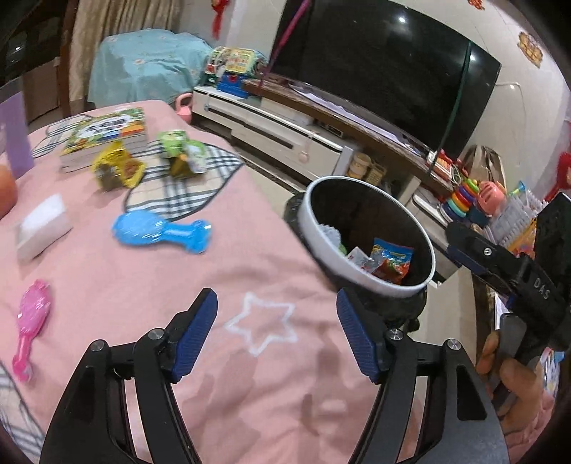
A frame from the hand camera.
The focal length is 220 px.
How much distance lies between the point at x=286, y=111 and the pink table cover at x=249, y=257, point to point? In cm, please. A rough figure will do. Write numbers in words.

one hundred nine centimetres

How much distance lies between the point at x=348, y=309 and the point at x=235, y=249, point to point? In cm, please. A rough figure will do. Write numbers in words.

fourteen centimetres

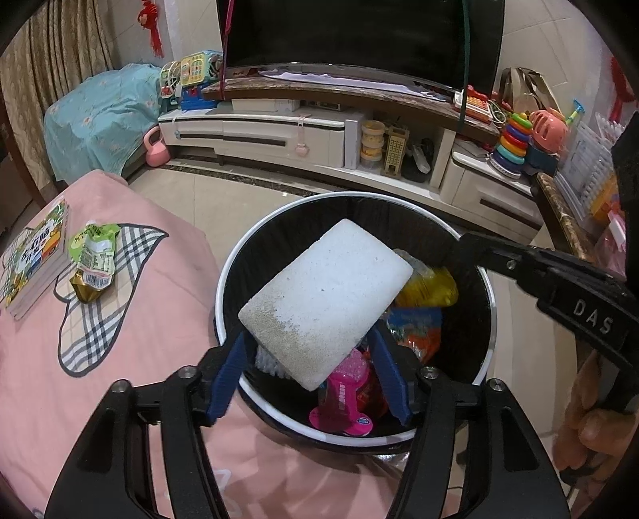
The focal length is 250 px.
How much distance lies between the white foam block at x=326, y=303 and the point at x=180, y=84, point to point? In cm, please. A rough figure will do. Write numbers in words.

one hundred fifty-four centimetres

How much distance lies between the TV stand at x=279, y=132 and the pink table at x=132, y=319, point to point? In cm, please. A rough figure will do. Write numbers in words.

ninety-six centimetres

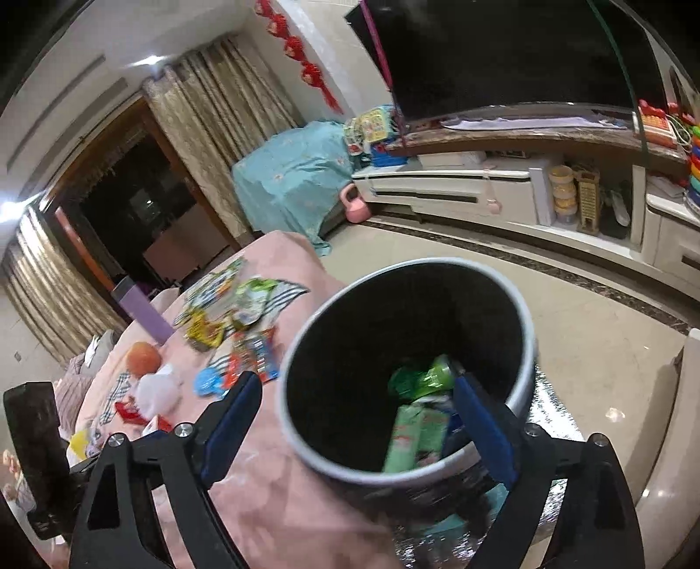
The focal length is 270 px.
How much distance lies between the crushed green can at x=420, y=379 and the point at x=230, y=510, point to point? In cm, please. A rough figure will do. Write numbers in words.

twenty-four centimetres

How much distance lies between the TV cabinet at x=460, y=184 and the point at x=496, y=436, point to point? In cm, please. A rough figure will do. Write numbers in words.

one hundred seven centimetres

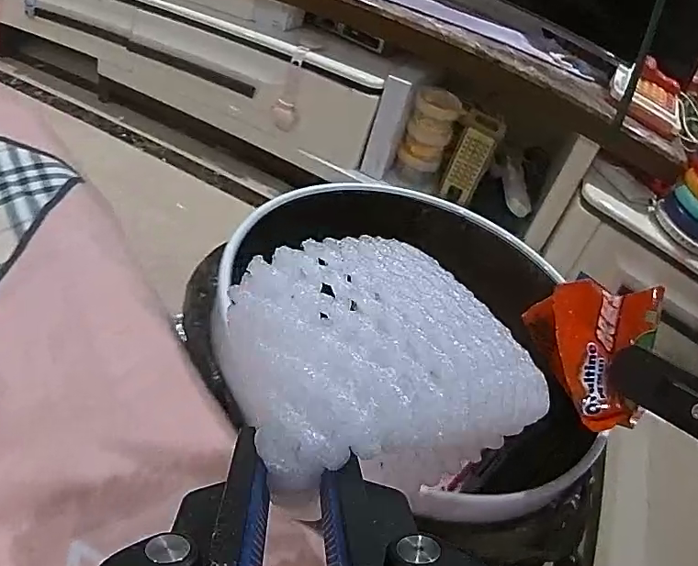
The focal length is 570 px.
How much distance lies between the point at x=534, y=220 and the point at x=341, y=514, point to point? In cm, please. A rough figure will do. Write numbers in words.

one hundred eight centimetres

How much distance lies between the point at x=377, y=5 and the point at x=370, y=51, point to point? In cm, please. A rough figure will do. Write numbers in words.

fifteen centimetres

